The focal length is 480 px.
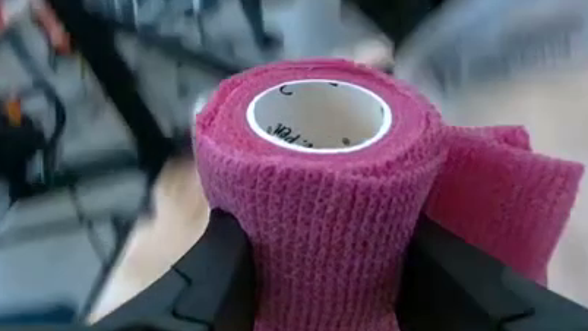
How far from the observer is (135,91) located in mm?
590

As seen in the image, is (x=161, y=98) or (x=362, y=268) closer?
(x=362, y=268)

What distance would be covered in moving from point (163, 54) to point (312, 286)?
0.528 metres

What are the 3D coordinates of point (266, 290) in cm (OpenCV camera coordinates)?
(-0.5, 2.4, 9.1)

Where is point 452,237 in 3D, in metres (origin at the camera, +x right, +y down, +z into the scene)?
(0.029, 0.013, 0.087)

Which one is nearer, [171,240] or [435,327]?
[435,327]

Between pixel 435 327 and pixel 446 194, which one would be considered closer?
pixel 435 327

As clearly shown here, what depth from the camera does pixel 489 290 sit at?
0.225 feet

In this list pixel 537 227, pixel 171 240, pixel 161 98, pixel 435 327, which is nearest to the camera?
pixel 435 327

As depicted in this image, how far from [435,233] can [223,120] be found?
0.151 feet

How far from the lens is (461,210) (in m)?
0.107

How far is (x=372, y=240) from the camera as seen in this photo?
83 millimetres

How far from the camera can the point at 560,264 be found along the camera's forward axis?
32.2 centimetres

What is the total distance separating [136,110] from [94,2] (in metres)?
0.141

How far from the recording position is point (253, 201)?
0.276ft

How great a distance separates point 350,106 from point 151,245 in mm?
454

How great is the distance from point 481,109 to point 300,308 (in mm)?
454

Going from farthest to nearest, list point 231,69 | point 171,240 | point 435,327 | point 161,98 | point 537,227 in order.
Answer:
point 161,98 → point 231,69 → point 171,240 → point 537,227 → point 435,327

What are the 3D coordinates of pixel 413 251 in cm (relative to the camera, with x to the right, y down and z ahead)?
(2.2, 1.6, 8.9)

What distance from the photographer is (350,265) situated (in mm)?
86

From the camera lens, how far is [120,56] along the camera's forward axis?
56.4 centimetres

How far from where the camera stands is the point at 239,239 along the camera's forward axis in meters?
0.086

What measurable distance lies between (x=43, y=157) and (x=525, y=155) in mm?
731
